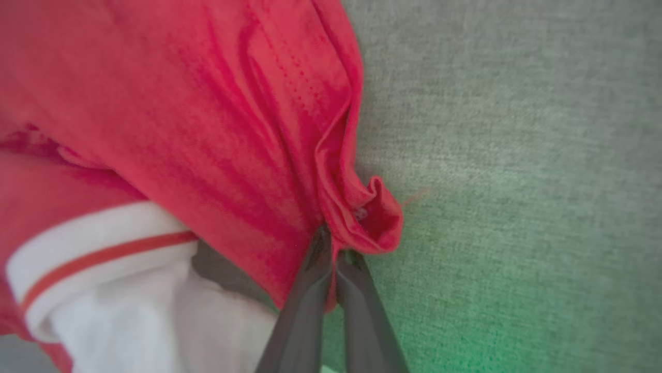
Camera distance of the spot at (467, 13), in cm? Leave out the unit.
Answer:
6.5
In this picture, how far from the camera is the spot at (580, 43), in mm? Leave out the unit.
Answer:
60
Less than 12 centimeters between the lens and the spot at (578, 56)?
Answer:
yes
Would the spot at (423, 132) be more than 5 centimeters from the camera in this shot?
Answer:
yes
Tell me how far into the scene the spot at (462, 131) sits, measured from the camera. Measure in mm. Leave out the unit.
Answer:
68
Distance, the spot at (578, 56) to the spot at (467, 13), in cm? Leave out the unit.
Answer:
2.9
